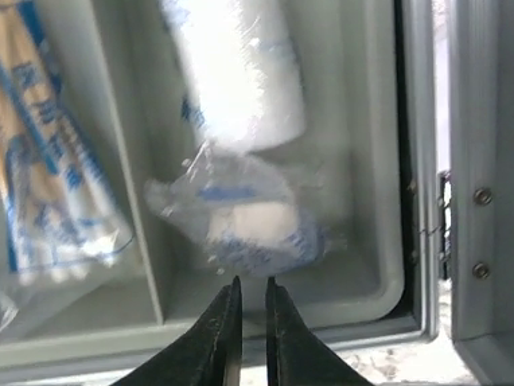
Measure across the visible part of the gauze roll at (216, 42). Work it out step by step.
True size ≈ 2.8 cm
Opposite edges: (178, 50), (288, 30)
Size in the image = √((288 − 178)² + (50 − 30)²) = 112 px
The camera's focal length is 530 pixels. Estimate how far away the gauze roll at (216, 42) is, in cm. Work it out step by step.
Distance from the camera = focal length × true size / size in the image = 530 × 2.8 / 112 = 13.2 cm
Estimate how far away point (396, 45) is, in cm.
13.3
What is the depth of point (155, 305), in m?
0.151
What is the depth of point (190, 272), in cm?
16.8
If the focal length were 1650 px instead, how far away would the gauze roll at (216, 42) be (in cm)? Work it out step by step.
Distance from the camera = focal length × true size / size in the image = 1650 × 2.8 / 112 = 41.2 cm
